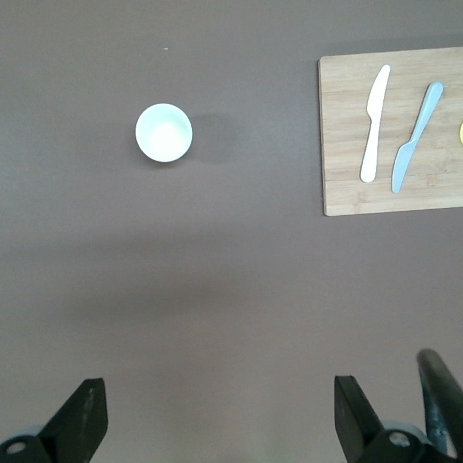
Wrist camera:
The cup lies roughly 18 inches from the fingertips.
